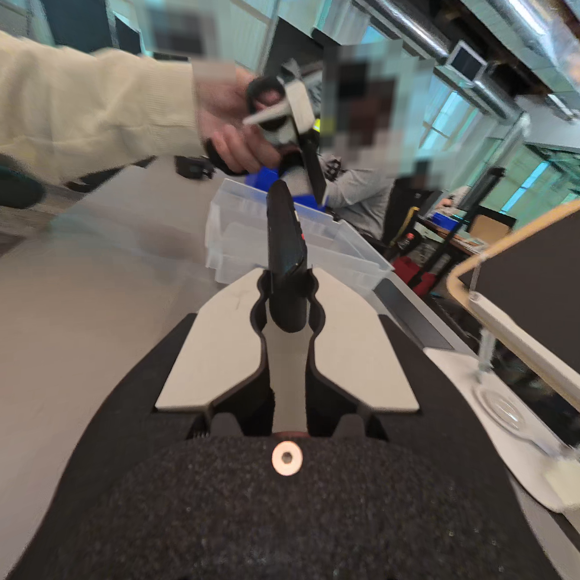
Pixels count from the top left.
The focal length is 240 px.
Prompt: Distance of the remote at (284, 238) from the lens in cm? Tell me briefly.
Response: Its depth is about 13.3cm.

Prompt: So which is further, point (358, 407) or point (52, 365)? Tell me briefly.
Response: Point (52, 365) sits farther back.

Prompt: Tell me how far into the scene the seated person at (354, 194) sits, measured from the camera. I need it in cm. Tell me briefly.
Response: I'd say 114.8cm.

Prompt: depth of point (235, 131)
I need it in cm. Tell me briefly.
Response: 26.1cm from the camera.

Prompt: How far is the remote at (284, 238) away from the seated person at (354, 194) in cm? Tell me briefly.
Response: About 114.1cm.

Prompt: What depth does the camera see point (409, 239) at in cm? Tell me briefly.
Response: Close to 152.0cm.

